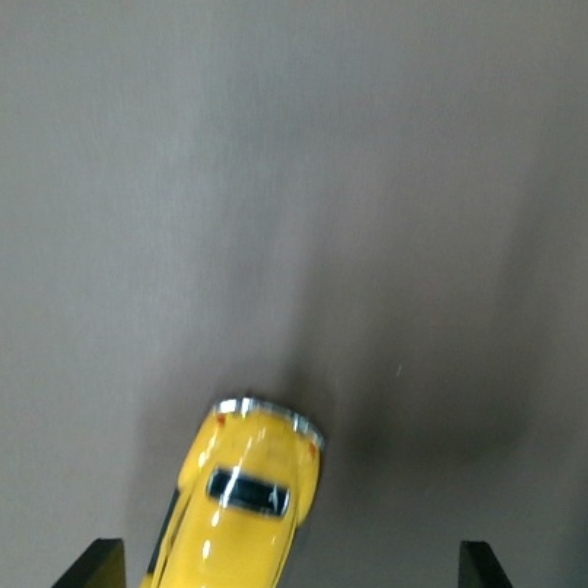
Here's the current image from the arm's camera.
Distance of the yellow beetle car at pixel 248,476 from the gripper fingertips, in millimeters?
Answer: The gap is 28 millimeters.
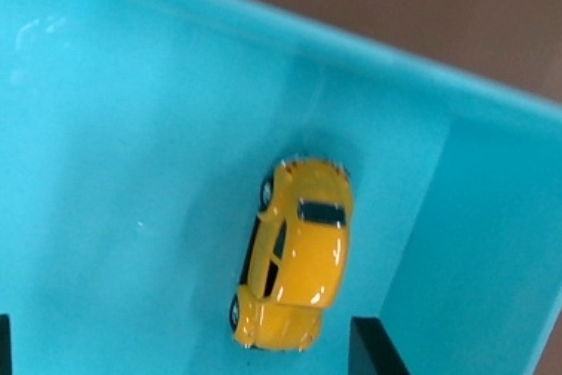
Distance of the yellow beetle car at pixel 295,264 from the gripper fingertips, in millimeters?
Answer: The gap is 119 millimeters.
